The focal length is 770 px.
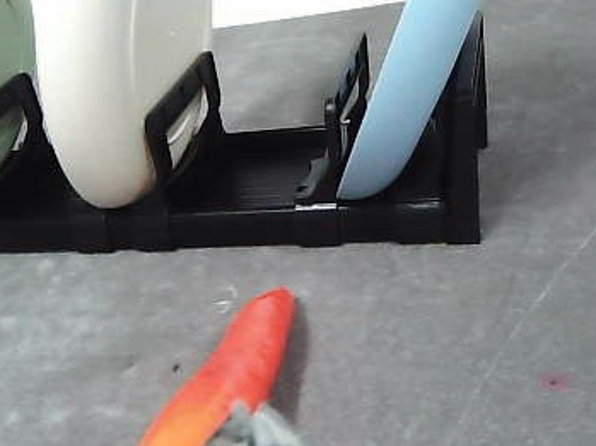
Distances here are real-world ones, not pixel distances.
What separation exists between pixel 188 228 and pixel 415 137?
14.3 centimetres

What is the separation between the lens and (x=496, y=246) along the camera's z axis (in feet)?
1.251

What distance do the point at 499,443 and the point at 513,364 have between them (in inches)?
1.68

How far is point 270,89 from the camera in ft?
2.066

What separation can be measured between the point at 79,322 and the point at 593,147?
29.8cm

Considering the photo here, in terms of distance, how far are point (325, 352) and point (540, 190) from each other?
16.1cm

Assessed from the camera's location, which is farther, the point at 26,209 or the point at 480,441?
the point at 26,209

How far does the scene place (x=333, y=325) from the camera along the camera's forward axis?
0.349m

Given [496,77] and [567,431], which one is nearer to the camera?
[567,431]

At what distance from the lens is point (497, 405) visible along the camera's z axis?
0.290 metres

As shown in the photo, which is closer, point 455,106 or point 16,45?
point 455,106

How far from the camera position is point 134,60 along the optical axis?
1.265ft

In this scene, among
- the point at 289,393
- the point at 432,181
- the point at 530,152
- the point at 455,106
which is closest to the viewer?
the point at 289,393

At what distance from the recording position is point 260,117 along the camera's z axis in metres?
0.587

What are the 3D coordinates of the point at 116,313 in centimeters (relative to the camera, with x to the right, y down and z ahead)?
(-9.3, 4.6, 38.8)

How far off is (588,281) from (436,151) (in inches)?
3.90

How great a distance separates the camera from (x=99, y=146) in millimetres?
389

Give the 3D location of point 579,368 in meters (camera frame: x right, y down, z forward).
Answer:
(0.108, 0.056, 0.300)

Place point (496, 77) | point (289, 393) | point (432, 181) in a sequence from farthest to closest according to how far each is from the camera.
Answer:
1. point (496, 77)
2. point (432, 181)
3. point (289, 393)

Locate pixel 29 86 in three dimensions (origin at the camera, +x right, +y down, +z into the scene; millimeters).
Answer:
(-182, -93, 522)

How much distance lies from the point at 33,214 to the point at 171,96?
0.118 meters

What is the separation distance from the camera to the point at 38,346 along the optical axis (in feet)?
1.231

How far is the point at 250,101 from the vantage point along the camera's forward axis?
0.616 m
